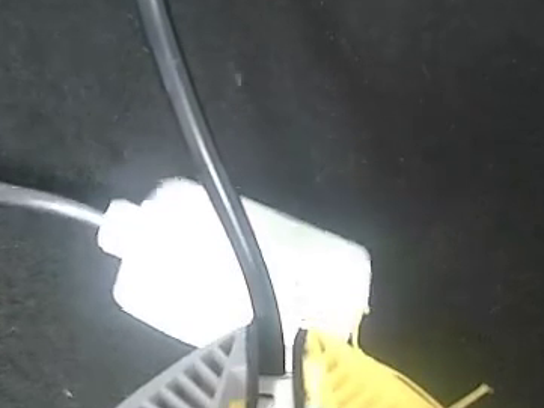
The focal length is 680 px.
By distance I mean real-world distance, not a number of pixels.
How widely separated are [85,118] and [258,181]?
0.039m

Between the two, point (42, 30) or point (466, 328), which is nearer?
point (42, 30)

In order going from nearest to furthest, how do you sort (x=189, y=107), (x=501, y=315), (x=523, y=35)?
(x=189, y=107), (x=523, y=35), (x=501, y=315)

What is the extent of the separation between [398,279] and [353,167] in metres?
0.031

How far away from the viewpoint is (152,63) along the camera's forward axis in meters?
0.147

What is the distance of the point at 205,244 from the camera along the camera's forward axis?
5.59 inches

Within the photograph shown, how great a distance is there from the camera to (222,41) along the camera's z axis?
145 mm

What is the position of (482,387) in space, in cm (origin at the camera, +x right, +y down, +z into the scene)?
(5.6, 4.9, 17.6)

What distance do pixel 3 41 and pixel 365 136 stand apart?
0.250 ft

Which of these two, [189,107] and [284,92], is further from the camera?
[284,92]

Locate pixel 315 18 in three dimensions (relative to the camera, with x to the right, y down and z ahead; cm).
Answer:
(0.9, -3.8, 14.3)

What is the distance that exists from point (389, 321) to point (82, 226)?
3.02 inches

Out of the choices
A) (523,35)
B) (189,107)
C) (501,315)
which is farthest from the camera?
(501,315)

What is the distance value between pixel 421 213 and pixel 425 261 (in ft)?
0.042

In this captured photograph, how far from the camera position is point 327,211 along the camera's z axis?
15.9cm

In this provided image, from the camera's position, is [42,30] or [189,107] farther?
[42,30]

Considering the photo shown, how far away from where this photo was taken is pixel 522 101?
5.82 inches

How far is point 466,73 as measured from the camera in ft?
0.479

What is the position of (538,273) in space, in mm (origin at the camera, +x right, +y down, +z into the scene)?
(65, 17, 163)

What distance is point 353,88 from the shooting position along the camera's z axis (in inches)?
5.83

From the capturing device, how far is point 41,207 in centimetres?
15.8

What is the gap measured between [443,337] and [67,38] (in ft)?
0.364

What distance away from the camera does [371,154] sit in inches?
6.03
